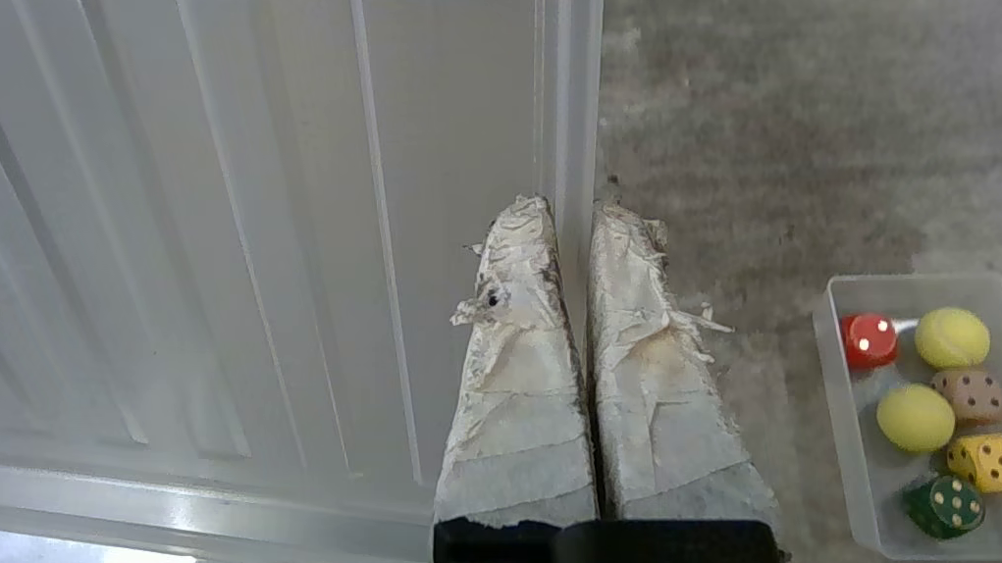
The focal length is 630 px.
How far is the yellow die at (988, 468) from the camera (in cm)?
57.6
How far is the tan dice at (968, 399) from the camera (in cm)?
60.8
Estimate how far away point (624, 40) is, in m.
0.90
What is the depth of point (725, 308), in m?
0.73
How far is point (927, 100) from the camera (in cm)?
81.9
